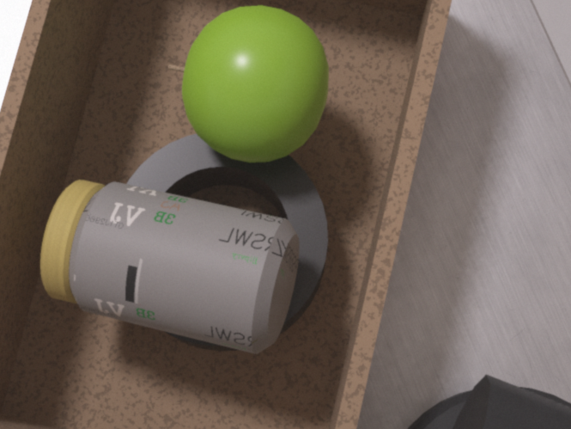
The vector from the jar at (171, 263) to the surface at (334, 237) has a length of fifteen centimetres.
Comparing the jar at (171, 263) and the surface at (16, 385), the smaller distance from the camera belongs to the jar at (171, 263).
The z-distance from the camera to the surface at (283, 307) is fifty-four centimetres.
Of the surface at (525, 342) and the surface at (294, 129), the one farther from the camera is the surface at (525, 342).
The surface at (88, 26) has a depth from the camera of sixty-one centimetres.
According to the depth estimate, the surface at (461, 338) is sixty-two centimetres from the camera.
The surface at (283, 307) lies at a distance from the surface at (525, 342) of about sixteen centimetres.
